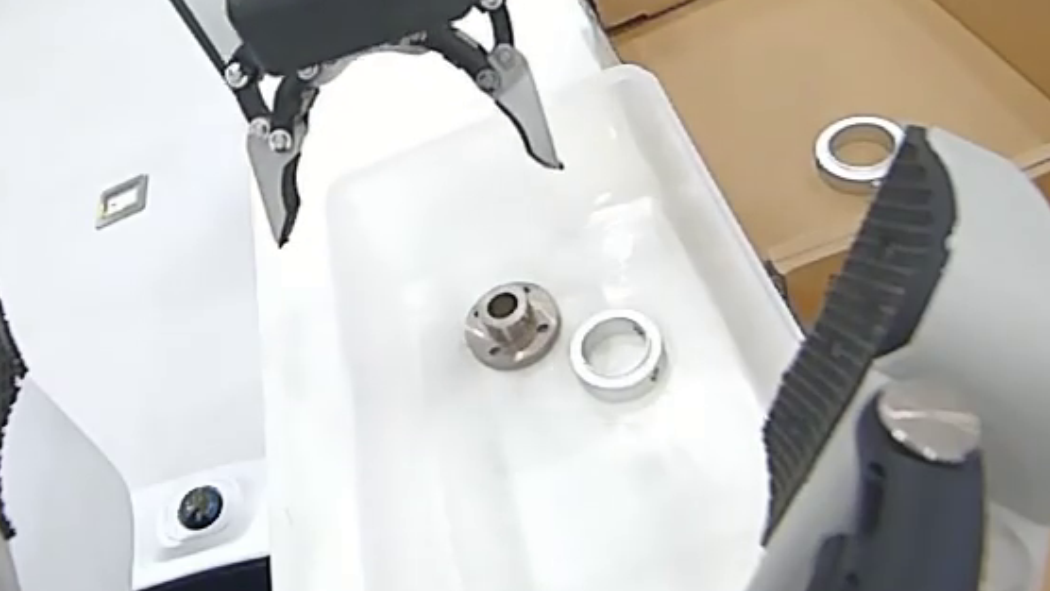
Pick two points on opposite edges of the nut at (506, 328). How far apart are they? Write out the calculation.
Actual size ≈ 5.6 cm
Edge pixels: (469, 347), (556, 304)
Apparent size = √((556 - 469)² + (347 - 304)²) = 97 px
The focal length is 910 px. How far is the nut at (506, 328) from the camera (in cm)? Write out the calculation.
Distance from the camera = focal length × actual size / apparent size = 910 × 5.6 / 97 = 52.5 cm
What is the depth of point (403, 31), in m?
0.265
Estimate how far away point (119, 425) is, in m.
1.503
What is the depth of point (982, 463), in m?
0.073
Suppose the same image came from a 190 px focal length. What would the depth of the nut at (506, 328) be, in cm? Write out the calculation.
Distance from the camera = focal length × actual size / apparent size = 190 × 5.6 / 97 = 11.0 cm
